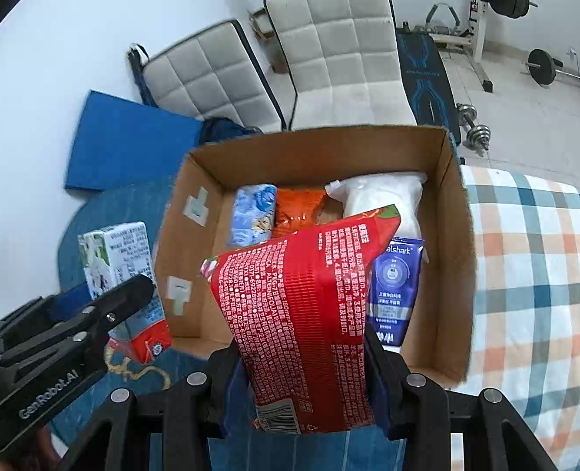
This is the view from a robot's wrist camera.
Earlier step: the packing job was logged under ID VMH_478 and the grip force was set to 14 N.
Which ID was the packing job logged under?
VMH_478
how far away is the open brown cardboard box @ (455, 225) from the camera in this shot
245 mm
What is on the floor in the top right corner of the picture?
It is gym equipment, including a barbell with black weight plates.
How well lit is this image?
Bright and evenly lit
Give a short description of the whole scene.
A black gripper holds a shiny red packet over an open cardboard box with several packaged items inside. The box sits on blue and checkered cloth. White quilted cushions and some weights are visible in the background.
